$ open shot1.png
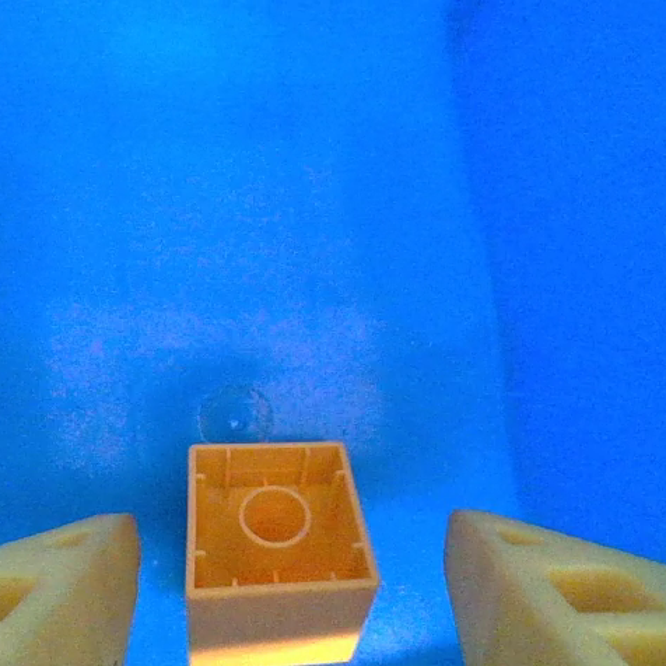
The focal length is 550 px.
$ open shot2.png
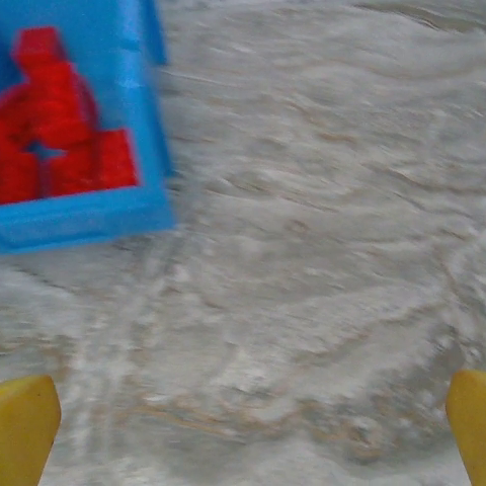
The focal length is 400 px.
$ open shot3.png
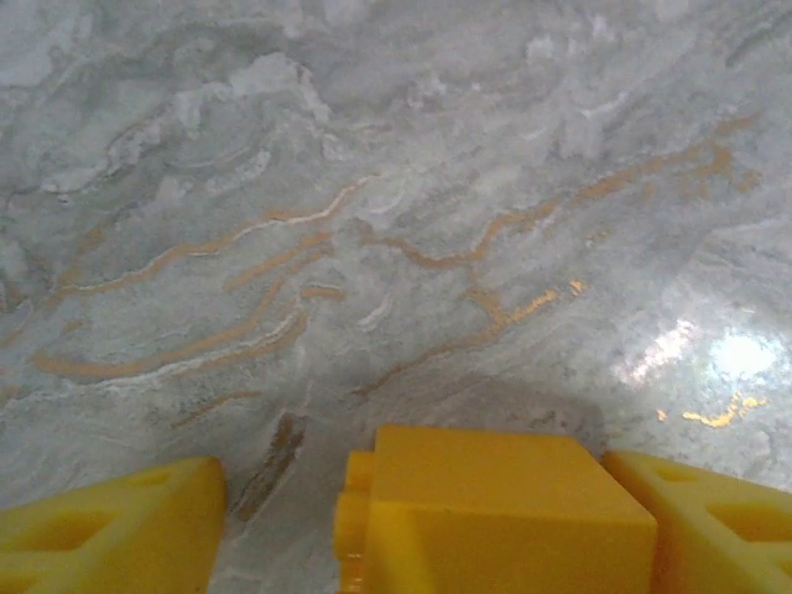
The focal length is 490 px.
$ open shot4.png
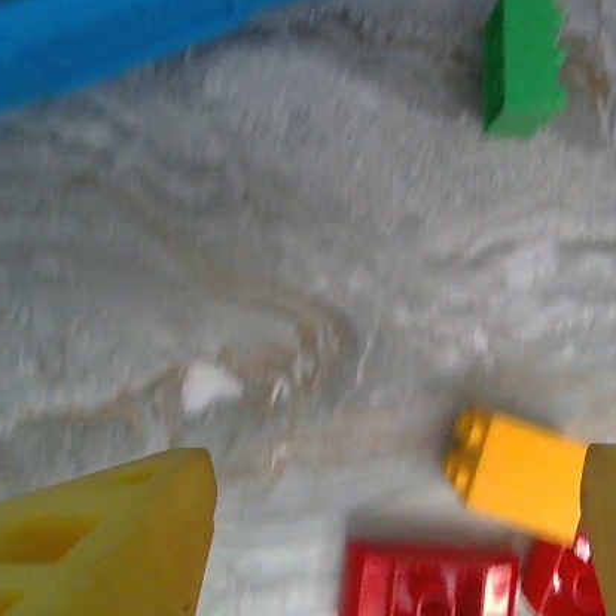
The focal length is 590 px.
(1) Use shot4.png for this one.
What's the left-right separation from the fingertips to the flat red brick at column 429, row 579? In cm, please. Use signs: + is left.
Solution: -1.2
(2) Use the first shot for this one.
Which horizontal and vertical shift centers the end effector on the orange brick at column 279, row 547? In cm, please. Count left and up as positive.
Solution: (0.2, -0.3)
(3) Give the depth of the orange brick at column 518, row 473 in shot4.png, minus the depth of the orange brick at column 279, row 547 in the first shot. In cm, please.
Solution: 9.6
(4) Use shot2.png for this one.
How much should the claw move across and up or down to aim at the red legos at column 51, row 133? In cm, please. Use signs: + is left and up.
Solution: (14.1, 2.4)
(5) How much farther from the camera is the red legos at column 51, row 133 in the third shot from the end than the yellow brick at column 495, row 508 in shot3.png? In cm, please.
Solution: 21.5
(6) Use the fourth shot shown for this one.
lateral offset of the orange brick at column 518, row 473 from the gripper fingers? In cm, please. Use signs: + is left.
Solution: -4.1
